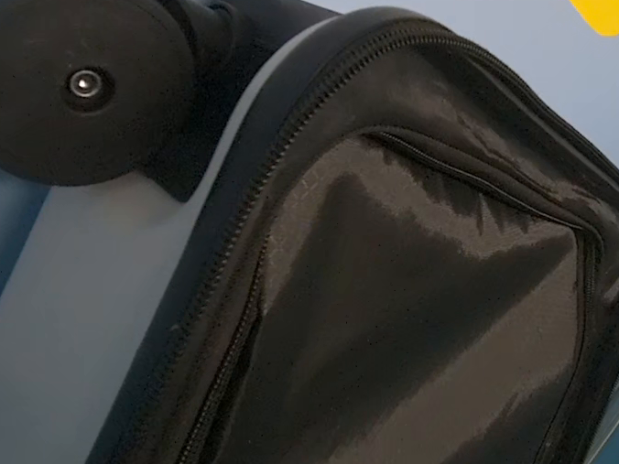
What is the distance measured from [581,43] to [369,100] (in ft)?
0.815

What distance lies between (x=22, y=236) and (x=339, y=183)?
0.120 m

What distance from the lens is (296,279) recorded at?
0.202m

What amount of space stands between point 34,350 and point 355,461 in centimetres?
12.2

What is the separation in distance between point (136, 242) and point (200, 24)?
61mm

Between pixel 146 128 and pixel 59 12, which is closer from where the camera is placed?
pixel 59 12

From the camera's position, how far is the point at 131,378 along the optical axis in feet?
0.555

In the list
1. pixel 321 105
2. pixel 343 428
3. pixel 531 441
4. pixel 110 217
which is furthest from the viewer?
pixel 531 441

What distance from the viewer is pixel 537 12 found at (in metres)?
0.313

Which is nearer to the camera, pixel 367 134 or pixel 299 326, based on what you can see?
pixel 367 134

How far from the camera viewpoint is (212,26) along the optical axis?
0.193 meters

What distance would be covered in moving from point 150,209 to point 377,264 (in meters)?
0.078

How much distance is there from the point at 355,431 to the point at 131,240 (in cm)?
11.6

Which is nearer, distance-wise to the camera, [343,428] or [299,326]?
[299,326]

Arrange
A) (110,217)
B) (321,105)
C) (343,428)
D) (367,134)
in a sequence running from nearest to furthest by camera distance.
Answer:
1. (321,105)
2. (367,134)
3. (110,217)
4. (343,428)

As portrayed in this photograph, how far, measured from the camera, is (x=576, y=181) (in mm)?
263

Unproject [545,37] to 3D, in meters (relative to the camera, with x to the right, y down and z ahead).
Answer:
(0.135, -0.105, 0.329)

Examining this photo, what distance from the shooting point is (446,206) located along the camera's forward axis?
9.34 inches

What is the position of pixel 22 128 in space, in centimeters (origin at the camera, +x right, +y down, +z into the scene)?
(-6.9, -2.6, 17.7)

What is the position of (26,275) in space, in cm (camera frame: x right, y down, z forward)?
(-8.8, 1.0, 23.7)

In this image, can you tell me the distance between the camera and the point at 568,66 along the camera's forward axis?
13.93 inches

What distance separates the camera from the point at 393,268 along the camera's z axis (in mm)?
235

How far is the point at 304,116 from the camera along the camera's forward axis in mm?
148
